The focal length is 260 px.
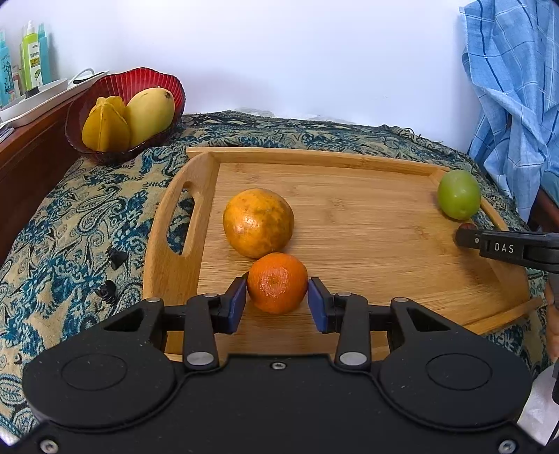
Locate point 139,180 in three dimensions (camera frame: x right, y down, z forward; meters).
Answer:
(-0.170, -0.050, 0.286)

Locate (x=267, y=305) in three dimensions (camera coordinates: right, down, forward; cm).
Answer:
(-0.7, 5.2, 15.6)

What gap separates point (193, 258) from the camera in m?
0.19

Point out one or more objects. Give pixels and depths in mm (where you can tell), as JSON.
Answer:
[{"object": "mango", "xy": [150, 114], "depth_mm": 314}, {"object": "wooden shelf", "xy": [28, 154]}, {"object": "starfruit", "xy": [105, 127], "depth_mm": 274}, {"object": "blue checked cloth", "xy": [517, 105]}, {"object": "wooden tray", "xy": [384, 217], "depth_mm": 258}, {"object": "small orange tangerine", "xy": [278, 283], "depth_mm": 156}]

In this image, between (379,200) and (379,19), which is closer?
(379,200)

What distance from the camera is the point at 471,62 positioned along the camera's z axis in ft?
1.31

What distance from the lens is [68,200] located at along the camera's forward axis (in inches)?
10.33

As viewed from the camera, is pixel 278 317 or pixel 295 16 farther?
pixel 295 16

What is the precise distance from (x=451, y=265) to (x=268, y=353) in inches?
7.54

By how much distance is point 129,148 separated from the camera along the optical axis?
32.7 centimetres

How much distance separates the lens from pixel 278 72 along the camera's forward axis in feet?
1.69

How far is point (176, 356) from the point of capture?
12.2 centimetres

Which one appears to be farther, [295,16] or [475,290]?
[295,16]

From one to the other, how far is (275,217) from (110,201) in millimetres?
202

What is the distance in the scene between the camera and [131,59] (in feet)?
1.48

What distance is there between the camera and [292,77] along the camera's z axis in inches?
20.55

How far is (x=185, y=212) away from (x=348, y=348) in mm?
217

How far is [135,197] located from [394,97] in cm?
60.3
